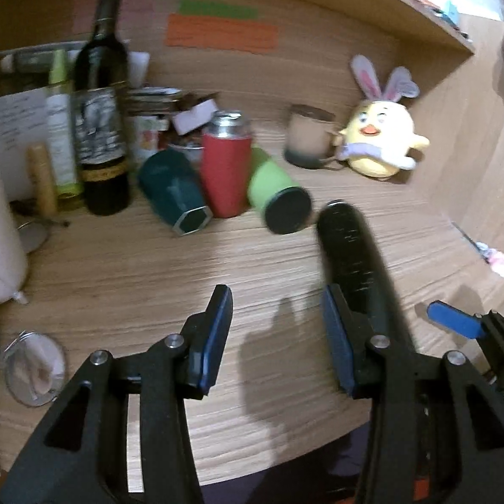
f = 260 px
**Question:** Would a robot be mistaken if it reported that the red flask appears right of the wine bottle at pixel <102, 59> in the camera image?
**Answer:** no

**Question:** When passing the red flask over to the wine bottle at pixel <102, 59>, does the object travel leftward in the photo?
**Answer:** yes

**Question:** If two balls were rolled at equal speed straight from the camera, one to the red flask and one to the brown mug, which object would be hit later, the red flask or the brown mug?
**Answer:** the brown mug

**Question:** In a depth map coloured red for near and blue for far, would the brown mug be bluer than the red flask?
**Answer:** yes

